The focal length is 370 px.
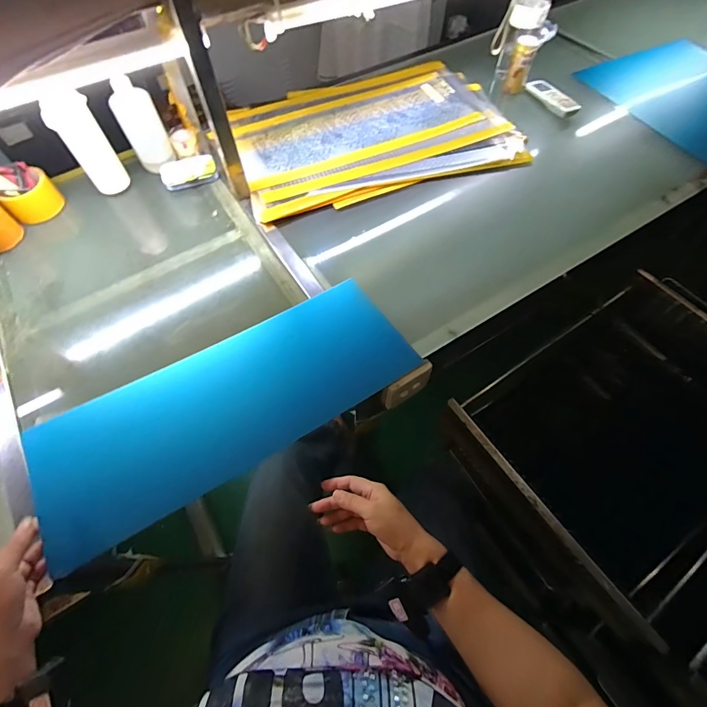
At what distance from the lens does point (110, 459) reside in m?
0.496

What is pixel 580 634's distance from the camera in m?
0.762

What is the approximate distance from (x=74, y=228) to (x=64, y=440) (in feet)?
1.694

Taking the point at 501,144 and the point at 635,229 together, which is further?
the point at 501,144

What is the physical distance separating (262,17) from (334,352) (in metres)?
0.519

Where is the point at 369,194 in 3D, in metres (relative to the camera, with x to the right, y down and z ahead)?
(0.034, -0.335, 0.786)

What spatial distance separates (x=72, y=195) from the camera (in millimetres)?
766

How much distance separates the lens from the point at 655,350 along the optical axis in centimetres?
89.7

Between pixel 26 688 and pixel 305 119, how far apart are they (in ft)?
3.339

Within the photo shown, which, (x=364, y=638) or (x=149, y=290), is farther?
(x=149, y=290)

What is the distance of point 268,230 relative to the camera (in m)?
0.736

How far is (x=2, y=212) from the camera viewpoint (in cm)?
67.5

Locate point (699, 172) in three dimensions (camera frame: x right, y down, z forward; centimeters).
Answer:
(75.2, -39.4, 81.3)

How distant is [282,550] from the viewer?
60.0 cm

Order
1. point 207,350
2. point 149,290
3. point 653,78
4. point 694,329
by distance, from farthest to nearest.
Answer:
1. point 653,78
2. point 694,329
3. point 149,290
4. point 207,350

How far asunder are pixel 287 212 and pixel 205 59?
0.259 metres

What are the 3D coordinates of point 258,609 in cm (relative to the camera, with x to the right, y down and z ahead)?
(-13.7, 36.9, 53.9)

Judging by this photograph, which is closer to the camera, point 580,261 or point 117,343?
point 580,261

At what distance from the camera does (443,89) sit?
94.4 centimetres

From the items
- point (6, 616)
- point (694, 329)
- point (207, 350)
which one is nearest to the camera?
point (6, 616)

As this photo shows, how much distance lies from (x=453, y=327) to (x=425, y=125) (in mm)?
555

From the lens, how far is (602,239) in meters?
0.713

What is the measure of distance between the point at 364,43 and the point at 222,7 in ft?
4.278
